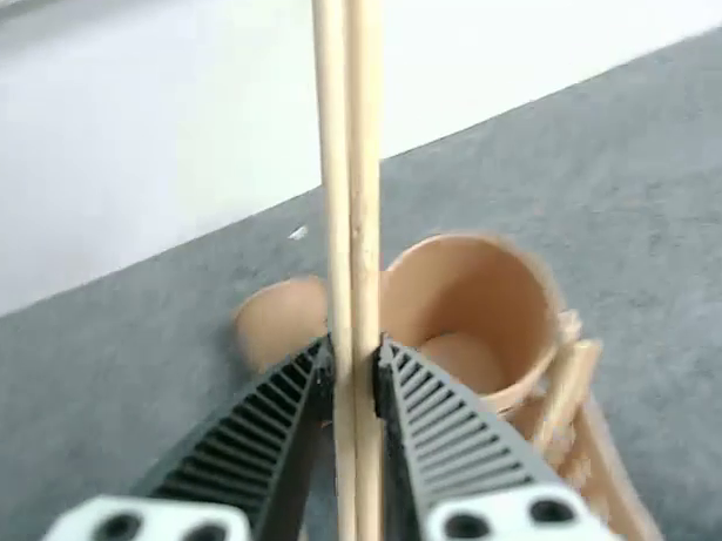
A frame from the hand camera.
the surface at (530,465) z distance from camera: 8 centimeters
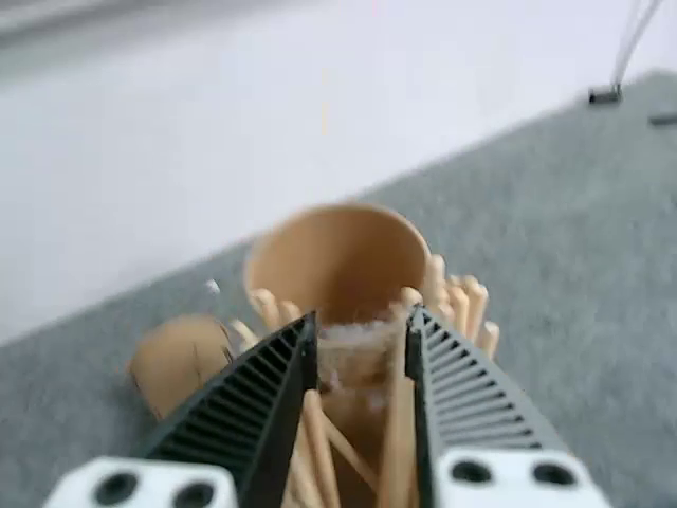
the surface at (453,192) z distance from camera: 51 centimeters
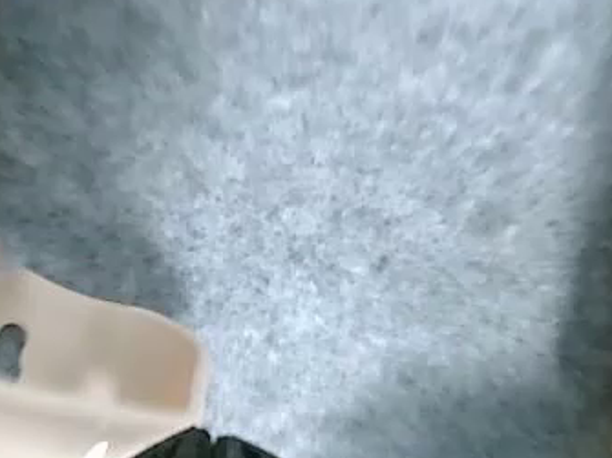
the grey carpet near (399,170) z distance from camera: 19 centimeters
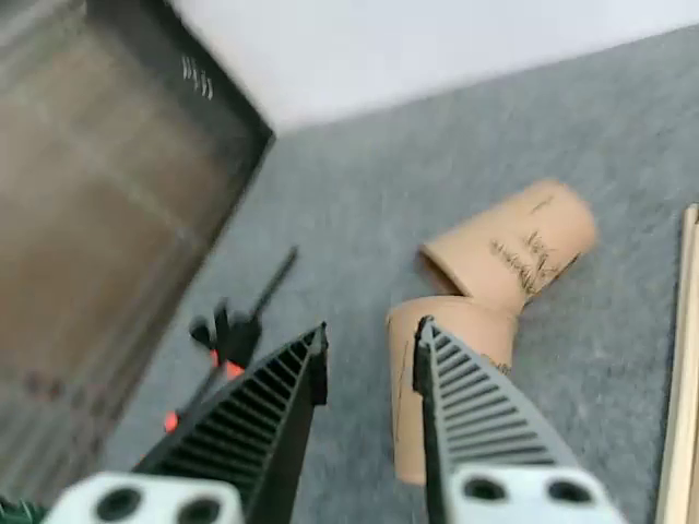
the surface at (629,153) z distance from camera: 34 centimeters
